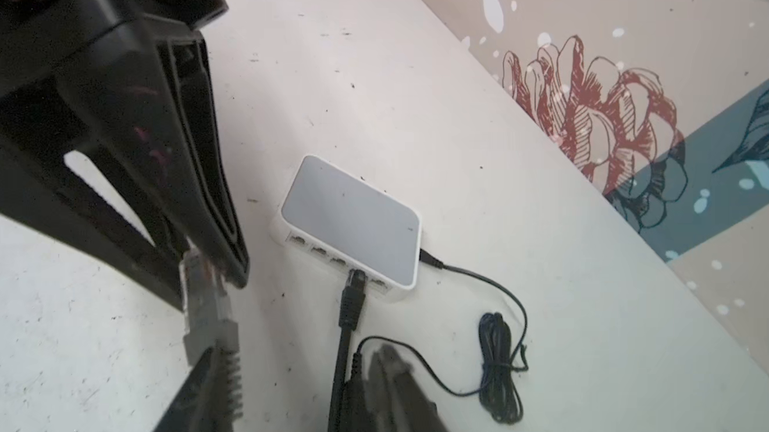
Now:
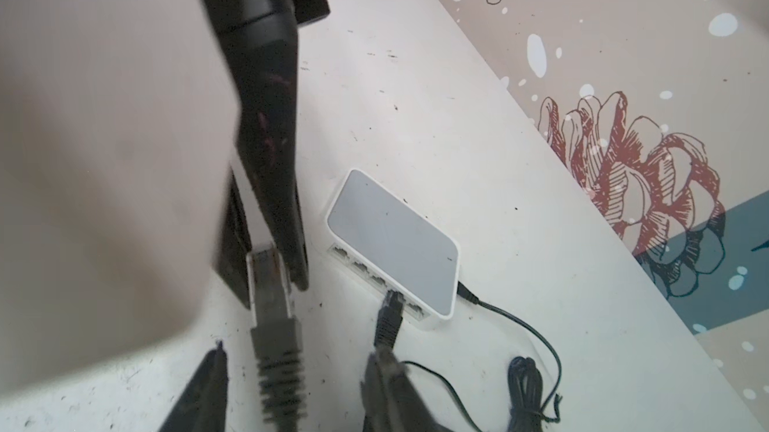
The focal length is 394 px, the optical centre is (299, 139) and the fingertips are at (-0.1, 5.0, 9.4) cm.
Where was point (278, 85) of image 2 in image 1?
[144, 97]
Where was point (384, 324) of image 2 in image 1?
[347, 304]
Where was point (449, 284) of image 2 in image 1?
[411, 253]
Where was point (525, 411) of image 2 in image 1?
[495, 364]
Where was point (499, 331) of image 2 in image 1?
[467, 291]
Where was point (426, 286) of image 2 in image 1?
[387, 259]
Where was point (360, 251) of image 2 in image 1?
[317, 236]
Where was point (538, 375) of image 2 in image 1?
[506, 328]
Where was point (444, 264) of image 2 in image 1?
[405, 234]
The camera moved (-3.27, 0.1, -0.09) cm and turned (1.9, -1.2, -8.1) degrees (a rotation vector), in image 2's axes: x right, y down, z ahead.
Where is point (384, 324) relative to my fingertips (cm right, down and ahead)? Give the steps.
Match in image 1: (347, 304)
Lens distortion: small
Corrected for the turn = (347, 304) rotated by (-1.9, 1.2, 8.1) degrees = (331, 326)
Disparity in x = 331 - 384 = -53 px
Pixels from centre = 331 - 299 = 32 px
Depth = (focal length * move right - pixels from centre * move ahead) / disparity = (394 * (-3.27) - 32 * (-0.09)) / (-53) = (-1288.38 - (-2.88)) / (-53) = -1285.5 / (-53) = 24.3 cm
Right of the camera ≈ 5.2 cm
Down from the camera ≈ 10.7 cm
Offset = (right, down, depth) - fingertips = (5.2, 10.7, 24.3) - (-0.1, 5.0, 9.4) = (5.3, 5.7, 14.9) cm
Between the fingers? no
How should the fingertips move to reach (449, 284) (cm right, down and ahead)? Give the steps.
Match in image 1: (411, 253)
Lens distortion: small
Corrected for the turn = (411, 253) rotated by (-1.9, 1.2, 8.1) degrees = (403, 284)
Disparity in x = 403 - 449 = -46 px
Pixels from centre = 403 - 299 = 104 px
Depth = (focal length * move right - pixels from centre * move ahead) / disparity = (394 * (-3.27) - 104 * (-0.09)) / (-46) = (-1288.38 - (-9.36)) / (-46) = -1279.02 / (-46) = 27.8 cm
Right of the camera ≈ 10.6 cm
Down from the camera ≈ 9.6 cm
Offset = (right, down, depth) - fingertips = (10.6, 9.6, 27.8) - (-0.1, 5.0, 9.4) = (10.7, 4.6, 18.4) cm
Between the fingers? no
